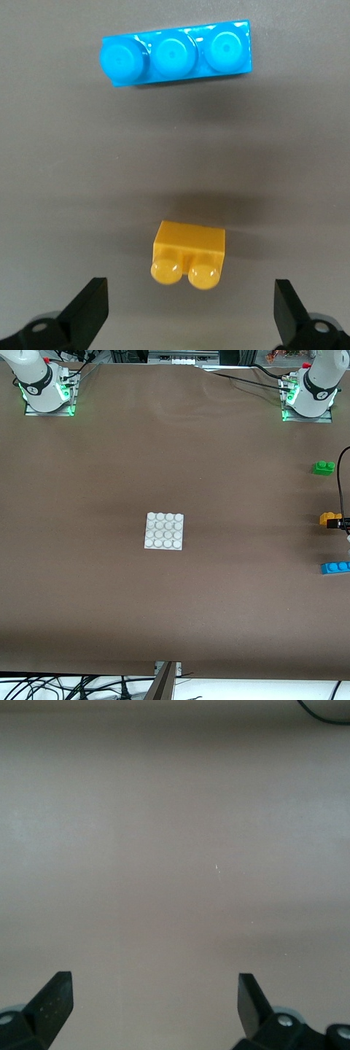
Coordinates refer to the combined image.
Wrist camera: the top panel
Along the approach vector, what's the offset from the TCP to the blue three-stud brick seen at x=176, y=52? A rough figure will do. 2 cm
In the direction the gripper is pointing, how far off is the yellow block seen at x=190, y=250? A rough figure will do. 8 cm
